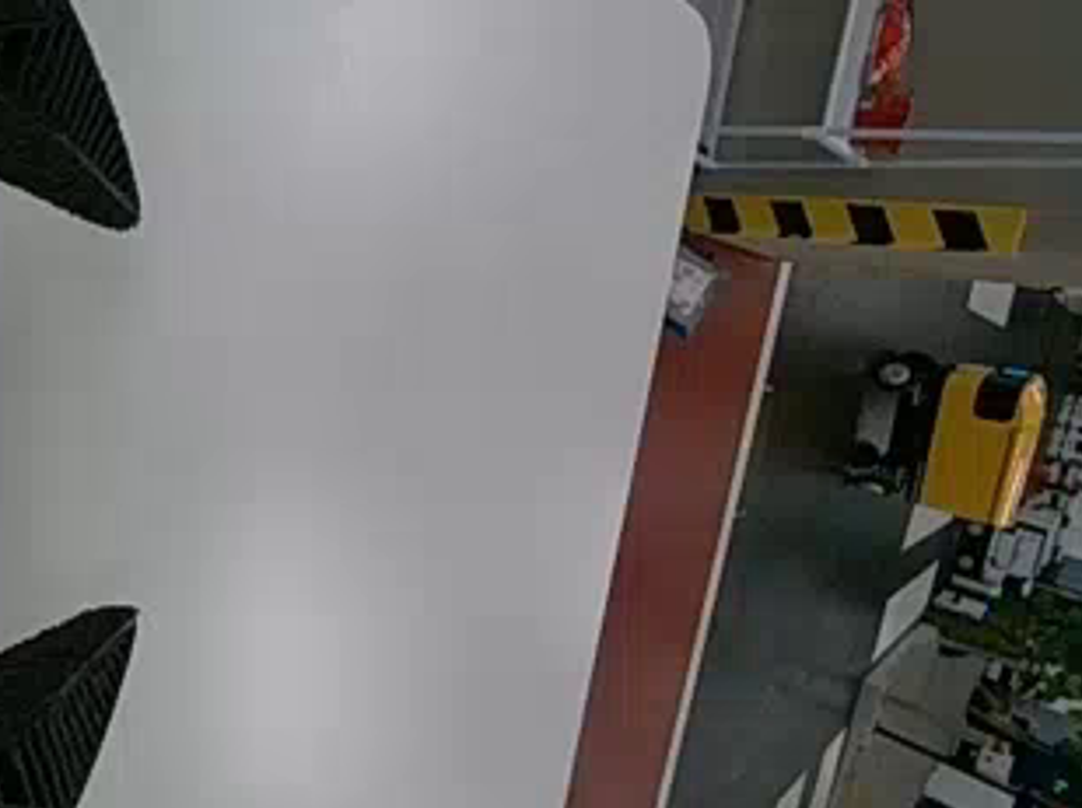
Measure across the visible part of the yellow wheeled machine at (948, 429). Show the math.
Physical span ≈ 74.6 cm
Edge pixels: (929, 507), (965, 364)
Span in the image = √((965 − 929)² + (507 − 364)²) = 147 px
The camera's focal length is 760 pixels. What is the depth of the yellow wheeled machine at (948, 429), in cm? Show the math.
Distance = focal length × physical span ÷ span in the image = 760 × 74.6 ÷ 147 = 385.7 cm
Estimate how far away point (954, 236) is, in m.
1.713
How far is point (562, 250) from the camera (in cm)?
44.1
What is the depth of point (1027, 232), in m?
1.623
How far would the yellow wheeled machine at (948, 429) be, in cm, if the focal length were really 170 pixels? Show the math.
Distance = focal length × physical span ÷ span in the image = 170 × 74.6 ÷ 147 = 86.3 cm
